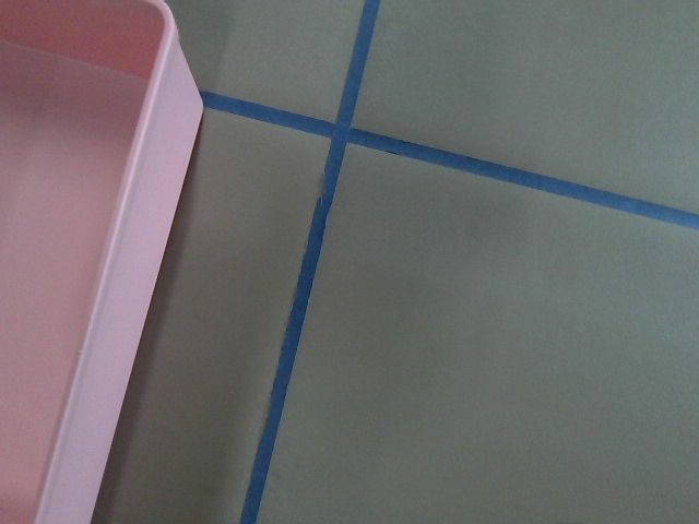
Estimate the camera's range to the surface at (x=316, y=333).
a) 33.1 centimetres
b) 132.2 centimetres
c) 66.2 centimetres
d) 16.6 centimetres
a) 33.1 centimetres
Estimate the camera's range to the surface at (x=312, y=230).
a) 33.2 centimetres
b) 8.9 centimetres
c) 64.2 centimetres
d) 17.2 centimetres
a) 33.2 centimetres
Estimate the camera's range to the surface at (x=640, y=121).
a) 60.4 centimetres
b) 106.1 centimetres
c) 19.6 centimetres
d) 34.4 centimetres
d) 34.4 centimetres
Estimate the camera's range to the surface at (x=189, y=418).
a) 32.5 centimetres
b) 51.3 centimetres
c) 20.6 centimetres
a) 32.5 centimetres
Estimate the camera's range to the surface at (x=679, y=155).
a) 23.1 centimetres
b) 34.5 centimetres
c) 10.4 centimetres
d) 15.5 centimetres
b) 34.5 centimetres
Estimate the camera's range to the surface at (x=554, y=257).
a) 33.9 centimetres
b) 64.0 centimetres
a) 33.9 centimetres
